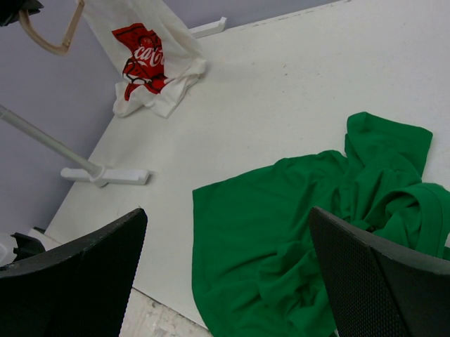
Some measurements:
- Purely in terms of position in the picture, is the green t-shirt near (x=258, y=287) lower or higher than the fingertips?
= lower
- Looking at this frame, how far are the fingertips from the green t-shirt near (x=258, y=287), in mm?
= 234
